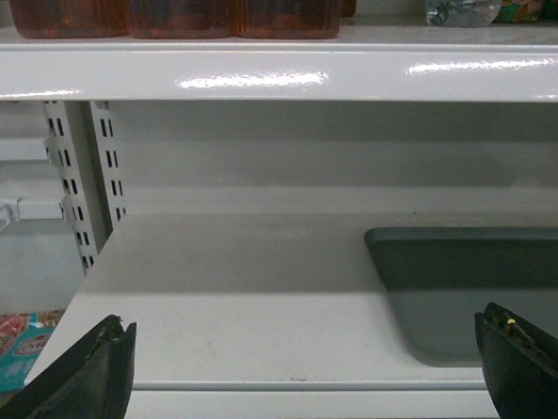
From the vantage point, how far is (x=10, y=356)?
0.660m

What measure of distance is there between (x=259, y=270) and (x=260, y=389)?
0.185 metres

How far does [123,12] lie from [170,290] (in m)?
0.322

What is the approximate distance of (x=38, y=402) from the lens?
0.222 feet

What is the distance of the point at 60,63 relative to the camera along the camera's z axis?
0.788 feet

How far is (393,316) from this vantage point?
1.554 ft

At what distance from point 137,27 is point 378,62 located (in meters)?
0.155

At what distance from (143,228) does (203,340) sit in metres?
0.264

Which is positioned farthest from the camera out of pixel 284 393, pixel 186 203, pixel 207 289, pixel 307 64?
pixel 186 203

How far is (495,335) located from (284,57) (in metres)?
0.191

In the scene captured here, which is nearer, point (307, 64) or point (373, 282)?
point (307, 64)

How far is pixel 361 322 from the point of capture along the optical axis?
1.528ft

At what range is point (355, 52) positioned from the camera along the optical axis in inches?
9.52

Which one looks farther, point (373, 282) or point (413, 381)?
point (373, 282)

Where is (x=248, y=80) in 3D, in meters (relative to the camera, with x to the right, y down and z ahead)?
(-0.017, -0.073, 0.247)

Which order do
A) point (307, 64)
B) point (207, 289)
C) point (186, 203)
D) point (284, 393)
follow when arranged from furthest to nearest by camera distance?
point (186, 203), point (207, 289), point (284, 393), point (307, 64)

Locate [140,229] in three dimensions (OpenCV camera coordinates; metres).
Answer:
(-0.208, 0.030, 0.639)

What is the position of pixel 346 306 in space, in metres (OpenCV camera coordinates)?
(0.077, 0.111, 0.490)

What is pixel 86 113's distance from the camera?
616 millimetres

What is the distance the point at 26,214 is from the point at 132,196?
164mm

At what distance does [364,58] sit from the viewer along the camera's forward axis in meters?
0.243

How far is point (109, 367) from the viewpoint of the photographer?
87 mm

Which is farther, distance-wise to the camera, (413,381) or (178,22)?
(413,381)
